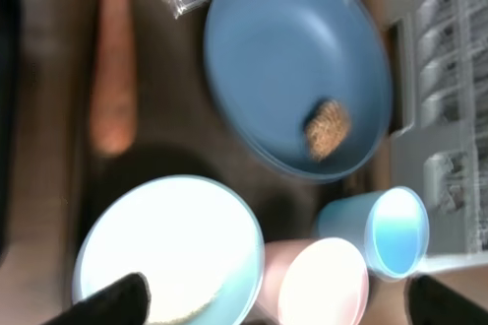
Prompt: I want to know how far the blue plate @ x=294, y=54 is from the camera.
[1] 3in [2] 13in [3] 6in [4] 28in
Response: 2

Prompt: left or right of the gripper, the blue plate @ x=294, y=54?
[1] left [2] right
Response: 2

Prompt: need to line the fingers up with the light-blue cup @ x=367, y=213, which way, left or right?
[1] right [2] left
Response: 1

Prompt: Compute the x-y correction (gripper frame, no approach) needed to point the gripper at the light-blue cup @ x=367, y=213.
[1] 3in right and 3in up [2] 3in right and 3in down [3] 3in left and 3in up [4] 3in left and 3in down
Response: 2

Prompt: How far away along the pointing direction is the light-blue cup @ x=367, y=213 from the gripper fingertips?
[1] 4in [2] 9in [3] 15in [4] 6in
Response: 4

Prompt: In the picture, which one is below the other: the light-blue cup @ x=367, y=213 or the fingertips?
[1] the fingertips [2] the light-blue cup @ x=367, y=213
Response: 1

